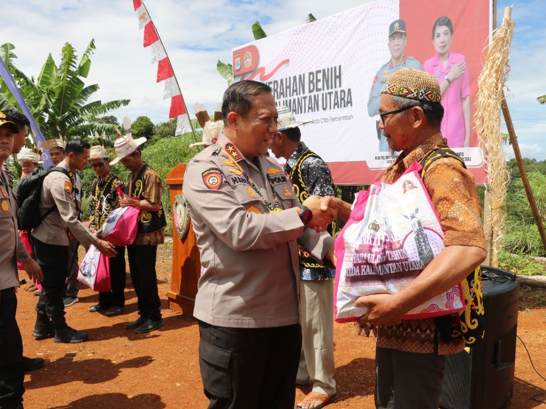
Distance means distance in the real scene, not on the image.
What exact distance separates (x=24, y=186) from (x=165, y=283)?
3.37 metres

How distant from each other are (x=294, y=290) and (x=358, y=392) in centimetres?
198

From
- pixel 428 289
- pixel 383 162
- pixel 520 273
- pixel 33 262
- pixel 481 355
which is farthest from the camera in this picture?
pixel 520 273

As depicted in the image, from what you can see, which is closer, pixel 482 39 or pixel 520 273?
pixel 482 39

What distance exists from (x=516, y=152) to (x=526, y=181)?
41 cm

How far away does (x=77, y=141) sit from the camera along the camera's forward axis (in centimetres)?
517

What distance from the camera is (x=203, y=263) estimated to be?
2091 millimetres

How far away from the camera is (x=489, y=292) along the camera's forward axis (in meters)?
2.85

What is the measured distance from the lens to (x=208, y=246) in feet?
6.73

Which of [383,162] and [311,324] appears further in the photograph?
[383,162]

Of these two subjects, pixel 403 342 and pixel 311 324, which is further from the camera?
pixel 311 324

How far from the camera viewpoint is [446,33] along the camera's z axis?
4.96m

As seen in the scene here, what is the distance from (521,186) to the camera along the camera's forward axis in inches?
407

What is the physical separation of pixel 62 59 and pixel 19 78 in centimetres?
194

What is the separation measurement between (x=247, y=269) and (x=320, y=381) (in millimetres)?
1903

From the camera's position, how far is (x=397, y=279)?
5.44ft

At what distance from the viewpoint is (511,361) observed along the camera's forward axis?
10.3 ft

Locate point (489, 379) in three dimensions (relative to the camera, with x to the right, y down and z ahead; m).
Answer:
(1.44, 1.16, 2.95)

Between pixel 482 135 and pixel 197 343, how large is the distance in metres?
3.79

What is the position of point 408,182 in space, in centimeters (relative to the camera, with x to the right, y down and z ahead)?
(53, -9, 174)

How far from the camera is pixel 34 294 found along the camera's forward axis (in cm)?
718

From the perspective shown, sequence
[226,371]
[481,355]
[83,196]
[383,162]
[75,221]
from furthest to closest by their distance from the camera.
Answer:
[83,196], [383,162], [75,221], [481,355], [226,371]

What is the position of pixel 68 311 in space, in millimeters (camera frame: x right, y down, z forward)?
(-2907, 1520, 6283)
